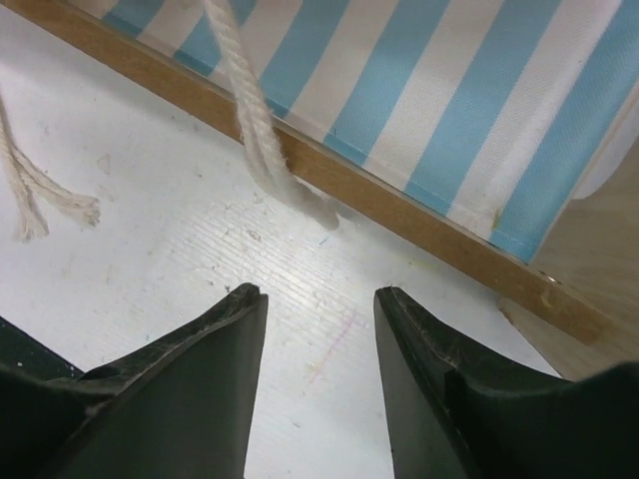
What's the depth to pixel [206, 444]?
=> 77 millimetres
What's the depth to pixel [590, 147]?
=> 171 millimetres
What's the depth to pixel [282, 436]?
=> 300 millimetres
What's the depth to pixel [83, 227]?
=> 319 millimetres
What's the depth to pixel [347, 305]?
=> 285 millimetres
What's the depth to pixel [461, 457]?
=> 59 millimetres
